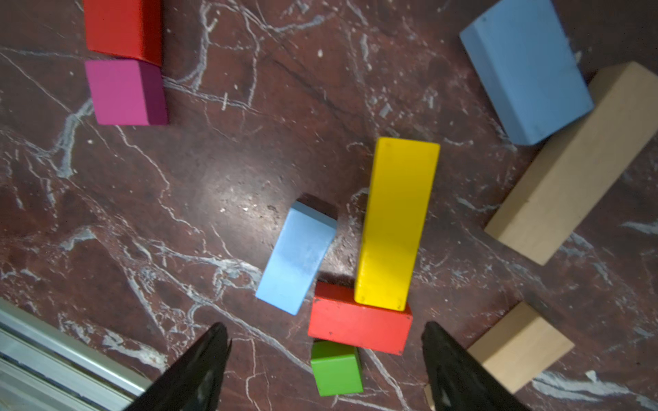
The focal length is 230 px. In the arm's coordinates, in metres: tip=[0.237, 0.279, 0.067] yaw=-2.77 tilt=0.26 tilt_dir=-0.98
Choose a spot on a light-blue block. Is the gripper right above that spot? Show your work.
Light-blue block: at (295, 259)
Spot straight below the gripper: (330, 265)
Gap right in the image ≈ -0.019 m
Gap up in the image ≈ 0.011 m
Image right, in the arm's axes = (cos(yaw), sin(yaw)) = (cos(-2.77), sin(-2.77)) = (-0.932, -0.363)
Image up, in the arm's axes = (-sin(yaw), cos(yaw)) = (0.363, -0.932)
Move = gap right × image right + gap up × image up = -0.019 × (-0.932, -0.363) + 0.011 × (0.363, -0.932) = (0.022, -0.003) m
Target = tip + move = (0.237, 0.279) + (0.022, -0.003) = (0.259, 0.276) m
Length of the move = √(0.022² + (-0.003)²) = 0.022 m
Lined up (within 0.02 m)? 0.022 ≥ 0.02, so no
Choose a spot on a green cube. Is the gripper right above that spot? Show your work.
Green cube: at (336, 368)
Spot straight below the gripper: (330, 265)
Gap right in the image ≈ 0.006 m
Gap up in the image ≈ -0.062 m
Image right, in the arm's axes = (cos(yaw), sin(yaw)) = (cos(-2.77), sin(-2.77)) = (-0.932, -0.363)
Image up, in the arm's axes = (-sin(yaw), cos(yaw)) = (0.363, -0.932)
Move = gap right × image right + gap up × image up = 0.006 × (-0.932, -0.363) + (-0.062) × (0.363, -0.932) = (-0.028, 0.056) m
Target = tip + move = (0.237, 0.279) + (-0.028, 0.056) = (0.209, 0.335) m
Length of the move = √((-0.028)² + 0.056²) = 0.063 m
Lined up (within 0.02 m)? 0.063 ≥ 0.02, so no
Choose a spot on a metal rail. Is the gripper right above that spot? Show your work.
Metal rail: at (53, 355)
Spot straight below the gripper: (330, 265)
Gap right in the image ≈ -0.229 m
Gap up in the image ≈ -0.090 m
Image right, in the arm's axes = (cos(yaw), sin(yaw)) = (cos(-2.77), sin(-2.77)) = (-0.932, -0.363)
Image up, in the arm's axes = (-sin(yaw), cos(yaw)) = (0.363, -0.932)
Move = gap right × image right + gap up × image up = -0.229 × (-0.932, -0.363) + (-0.090) × (0.363, -0.932) = (0.181, 0.167) m
Target = tip + move = (0.237, 0.279) + (0.181, 0.167) = (0.418, 0.446) m
Length of the move = √(0.181² + 0.167²) = 0.246 m
Lined up (within 0.02 m)? 0.246 ≥ 0.02, so no
